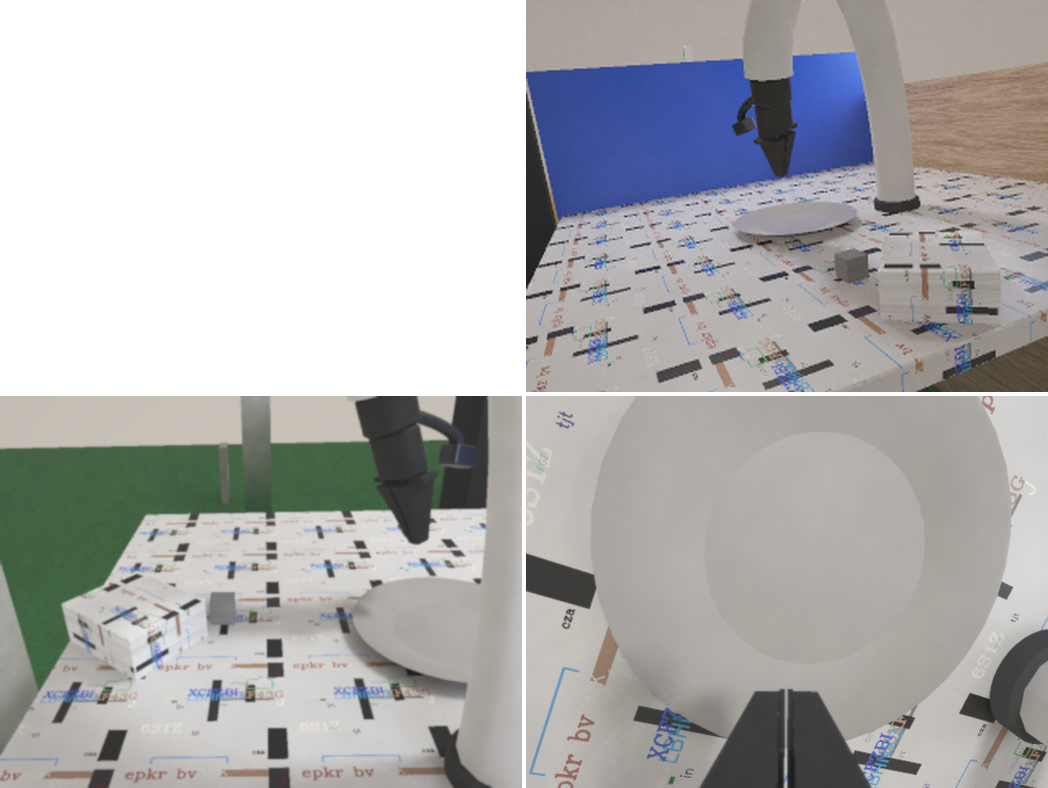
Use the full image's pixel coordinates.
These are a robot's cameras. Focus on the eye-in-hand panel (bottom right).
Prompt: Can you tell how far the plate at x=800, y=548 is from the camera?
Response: Around 18.5 cm

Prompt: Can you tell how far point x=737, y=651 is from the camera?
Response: Around 18.9 cm

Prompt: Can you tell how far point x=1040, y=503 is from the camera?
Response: Around 22.2 cm

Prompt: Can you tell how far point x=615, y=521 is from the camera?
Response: Around 14.8 cm

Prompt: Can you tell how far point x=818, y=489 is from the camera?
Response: Around 17.9 cm

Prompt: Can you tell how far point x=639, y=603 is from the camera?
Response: Around 16.1 cm

